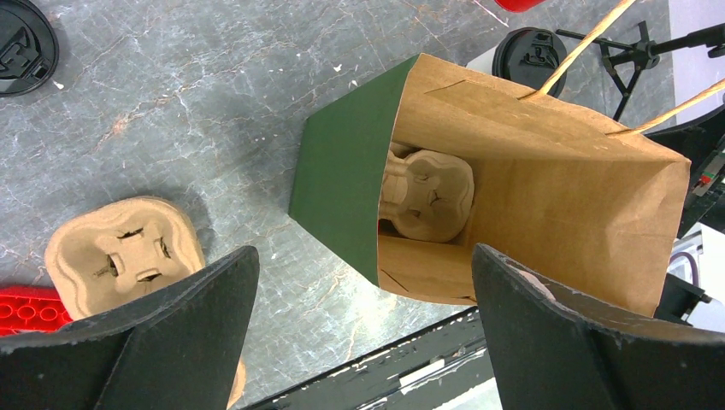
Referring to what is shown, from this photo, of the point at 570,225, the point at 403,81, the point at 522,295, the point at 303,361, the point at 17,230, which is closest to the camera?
the point at 522,295

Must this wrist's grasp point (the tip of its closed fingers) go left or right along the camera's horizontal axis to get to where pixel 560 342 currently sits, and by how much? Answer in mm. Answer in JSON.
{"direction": "right", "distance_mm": 44}

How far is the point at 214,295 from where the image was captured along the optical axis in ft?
0.34

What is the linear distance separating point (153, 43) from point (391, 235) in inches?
12.42

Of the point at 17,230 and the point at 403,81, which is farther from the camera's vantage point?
the point at 17,230

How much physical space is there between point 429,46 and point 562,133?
272mm

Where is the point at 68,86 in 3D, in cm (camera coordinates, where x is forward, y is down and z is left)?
(33.8, -11.0, 27.7)

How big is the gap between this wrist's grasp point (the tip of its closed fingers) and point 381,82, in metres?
0.11

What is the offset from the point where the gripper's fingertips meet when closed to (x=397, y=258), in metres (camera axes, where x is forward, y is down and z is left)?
(0.132, 0.021, -0.024)

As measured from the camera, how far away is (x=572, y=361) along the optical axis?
0.07m

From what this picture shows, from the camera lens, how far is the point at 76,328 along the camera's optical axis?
0.07 metres

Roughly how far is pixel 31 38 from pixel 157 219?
190mm

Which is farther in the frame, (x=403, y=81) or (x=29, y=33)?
(x=29, y=33)

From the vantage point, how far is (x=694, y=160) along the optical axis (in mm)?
349

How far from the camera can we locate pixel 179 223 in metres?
0.32

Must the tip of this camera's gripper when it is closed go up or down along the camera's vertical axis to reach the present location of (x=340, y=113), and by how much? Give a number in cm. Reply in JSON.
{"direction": "up", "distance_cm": 8.8}

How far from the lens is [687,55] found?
2.084ft

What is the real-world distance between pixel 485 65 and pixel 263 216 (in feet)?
0.96

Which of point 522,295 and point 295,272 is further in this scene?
point 295,272

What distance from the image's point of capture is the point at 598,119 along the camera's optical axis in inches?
8.48

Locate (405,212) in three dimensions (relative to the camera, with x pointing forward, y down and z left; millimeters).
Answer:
(452, 7, -46)

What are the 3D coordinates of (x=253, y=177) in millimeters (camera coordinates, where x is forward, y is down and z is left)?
(404, -32, 126)

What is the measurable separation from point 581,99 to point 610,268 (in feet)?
1.28

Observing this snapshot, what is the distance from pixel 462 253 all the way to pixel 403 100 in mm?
210

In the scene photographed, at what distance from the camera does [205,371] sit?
0.10m

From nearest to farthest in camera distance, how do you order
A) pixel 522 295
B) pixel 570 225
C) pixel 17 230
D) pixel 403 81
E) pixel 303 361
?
1. pixel 522 295
2. pixel 403 81
3. pixel 570 225
4. pixel 17 230
5. pixel 303 361

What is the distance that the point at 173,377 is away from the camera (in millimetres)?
83
